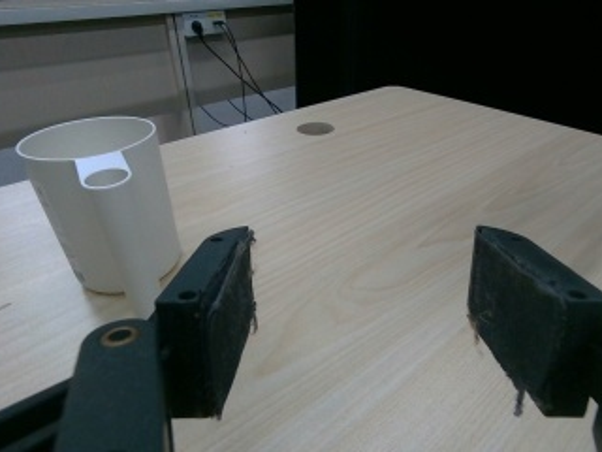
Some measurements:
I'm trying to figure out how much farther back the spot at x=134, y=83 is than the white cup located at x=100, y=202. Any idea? Approximately 136.8 cm
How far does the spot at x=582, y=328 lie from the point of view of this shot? Approximately 6.5 cm
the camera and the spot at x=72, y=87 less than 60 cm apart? No
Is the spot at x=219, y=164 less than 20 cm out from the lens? No
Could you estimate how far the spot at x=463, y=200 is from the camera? Approximately 36.3 cm
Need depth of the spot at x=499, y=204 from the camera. Approximately 35.6 cm
